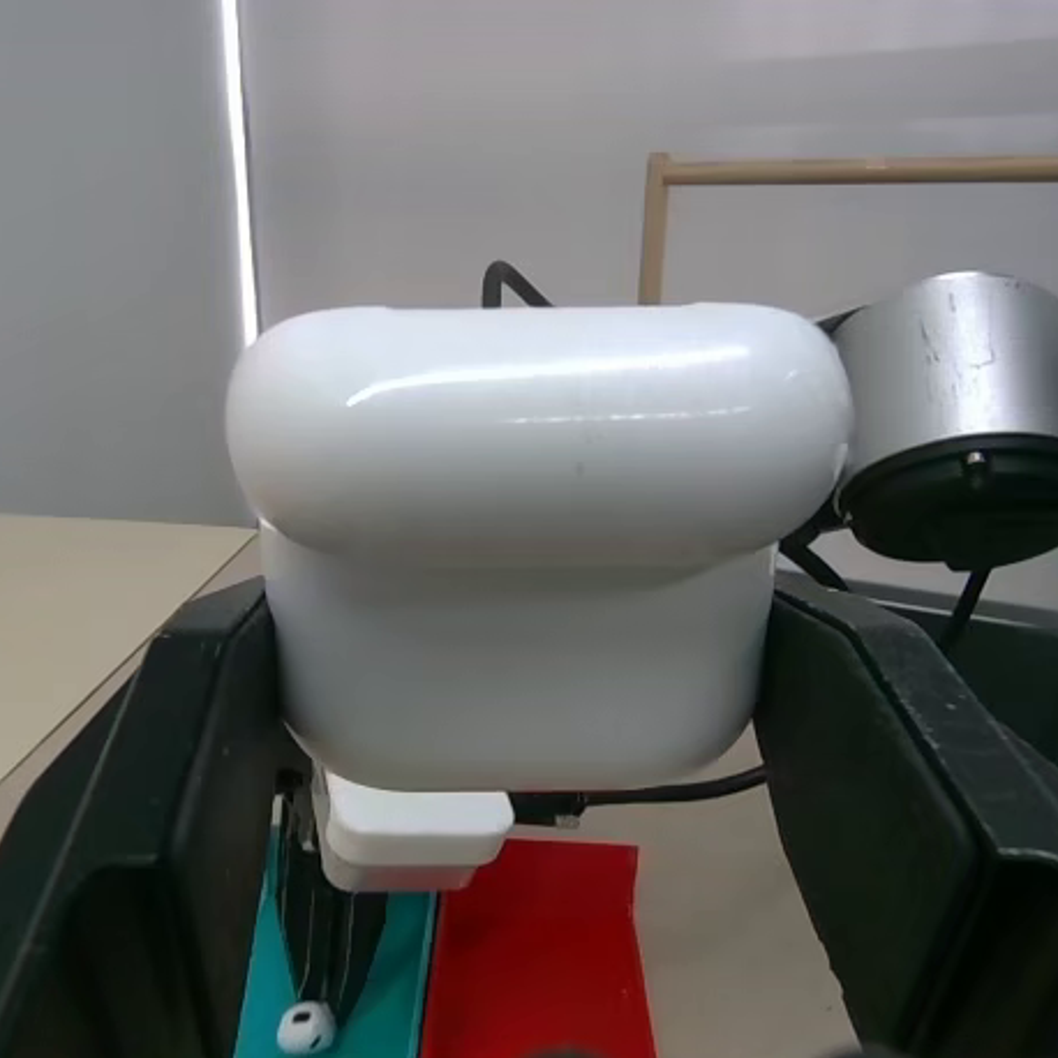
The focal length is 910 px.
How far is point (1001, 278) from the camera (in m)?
0.25
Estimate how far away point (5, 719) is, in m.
0.49
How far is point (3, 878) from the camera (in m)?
0.06
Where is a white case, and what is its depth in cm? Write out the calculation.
Position in the image: (534, 541)
Endpoints: (261, 551), (774, 545)
Apparent span = √((774 − 261)² + (551 − 545)²) = 513 px
True span ≈ 4.6 cm
Depth = focal length × true span / apparent span = 910 × 4.6 / 513 = 8.2 cm
